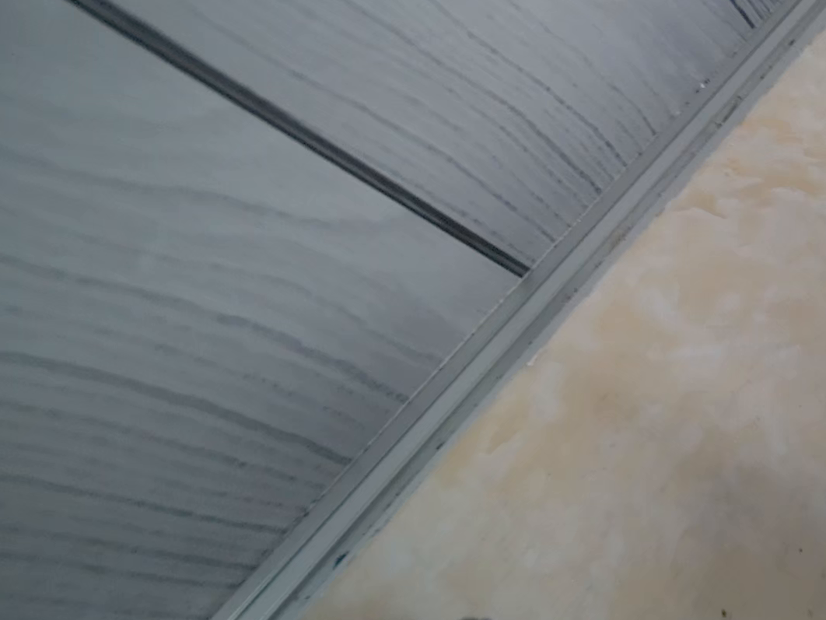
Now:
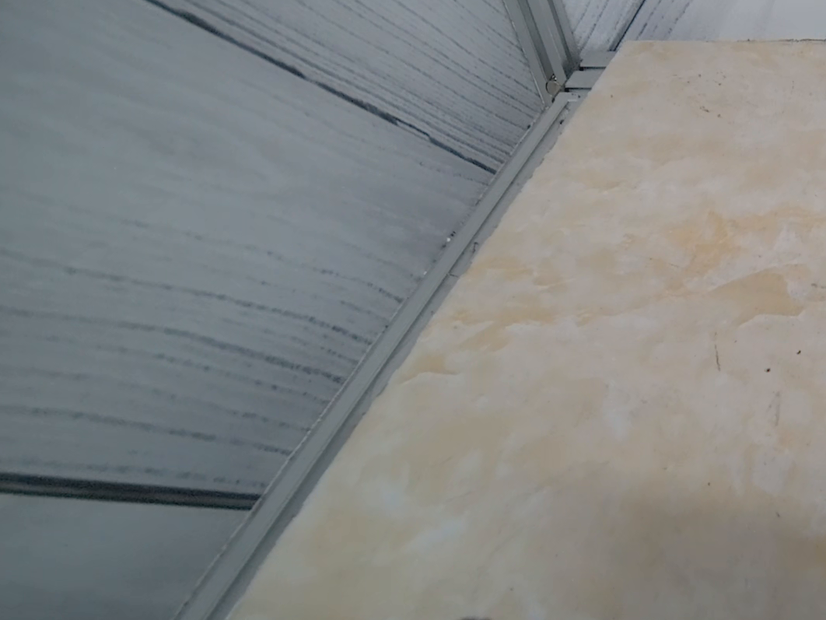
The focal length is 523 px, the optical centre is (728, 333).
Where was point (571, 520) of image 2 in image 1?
[816, 381]
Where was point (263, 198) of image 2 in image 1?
[588, 6]
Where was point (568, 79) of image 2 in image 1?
out of view
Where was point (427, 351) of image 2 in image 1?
[698, 189]
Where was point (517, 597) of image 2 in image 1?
[763, 426]
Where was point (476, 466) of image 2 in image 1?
[735, 305]
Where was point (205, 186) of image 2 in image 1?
out of view
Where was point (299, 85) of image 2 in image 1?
out of view
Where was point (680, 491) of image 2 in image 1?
out of view
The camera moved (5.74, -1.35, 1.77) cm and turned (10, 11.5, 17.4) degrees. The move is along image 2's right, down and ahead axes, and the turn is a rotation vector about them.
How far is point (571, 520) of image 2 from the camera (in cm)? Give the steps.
Match in image 1: (816, 381)
Lens distortion: small, but non-square pixels can throw off triangulation
Depth by eye ≈ 18.1 cm
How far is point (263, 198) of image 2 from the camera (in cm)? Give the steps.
Match in image 1: (588, 6)
Lens distortion: small, but non-square pixels can throw off triangulation
Depth by eye ≈ 24.3 cm
